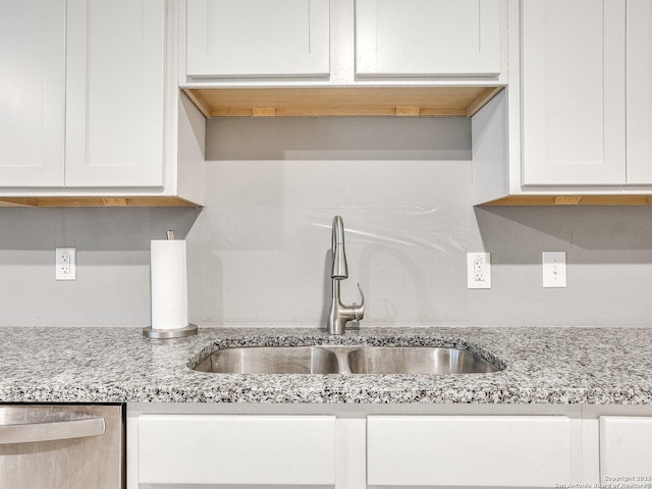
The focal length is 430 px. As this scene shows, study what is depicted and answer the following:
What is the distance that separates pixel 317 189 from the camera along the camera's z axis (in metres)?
1.58

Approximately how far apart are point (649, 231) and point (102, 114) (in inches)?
74.1

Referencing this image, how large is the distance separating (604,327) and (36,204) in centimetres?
210

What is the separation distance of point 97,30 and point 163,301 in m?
0.83

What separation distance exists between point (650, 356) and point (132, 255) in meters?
1.65

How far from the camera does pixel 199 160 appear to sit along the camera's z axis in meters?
1.52

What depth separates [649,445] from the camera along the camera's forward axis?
874 mm

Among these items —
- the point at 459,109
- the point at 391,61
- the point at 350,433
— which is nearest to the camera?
the point at 350,433

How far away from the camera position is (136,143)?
49.4 inches

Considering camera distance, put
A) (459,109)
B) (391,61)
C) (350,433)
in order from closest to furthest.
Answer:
(350,433) → (391,61) → (459,109)

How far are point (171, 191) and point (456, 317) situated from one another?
42.2 inches

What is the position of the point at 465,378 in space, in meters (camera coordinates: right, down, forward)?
(0.30, 0.29, 0.93)

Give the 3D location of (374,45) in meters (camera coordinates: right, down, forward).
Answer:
(0.14, -0.58, 1.25)

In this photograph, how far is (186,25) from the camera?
1.26m

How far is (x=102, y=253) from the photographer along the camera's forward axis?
1.59 metres

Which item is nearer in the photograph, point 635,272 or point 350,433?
point 350,433

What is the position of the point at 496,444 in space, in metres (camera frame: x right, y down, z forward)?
(0.35, 0.41, 0.88)

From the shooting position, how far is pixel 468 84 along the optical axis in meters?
1.27

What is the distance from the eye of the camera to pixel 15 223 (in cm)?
159

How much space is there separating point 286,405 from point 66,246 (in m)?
1.16

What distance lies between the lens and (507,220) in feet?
5.16

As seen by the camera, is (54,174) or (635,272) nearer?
(54,174)

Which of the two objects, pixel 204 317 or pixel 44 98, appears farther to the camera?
pixel 204 317
